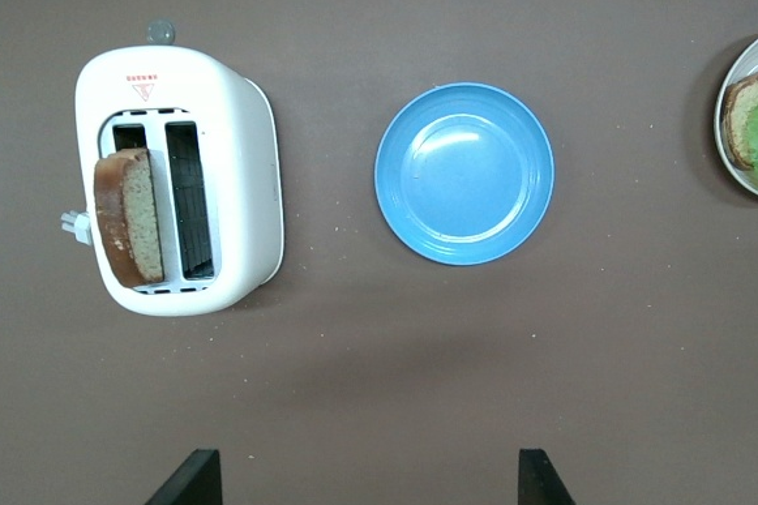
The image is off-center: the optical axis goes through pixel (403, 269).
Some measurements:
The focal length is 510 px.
How is the toaster positioned relative to the gripper's fingertips? Answer with x, y, z in cm, where the camera axes are x right, y down, z forward.
Answer: -17.6, -19.6, 23.5
Report the 3D vector pointing from the gripper's fingertips to the slice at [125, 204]. Axes: x right, y down, z forward. Units: cm.
Answer: -18.9, -10.9, 19.7
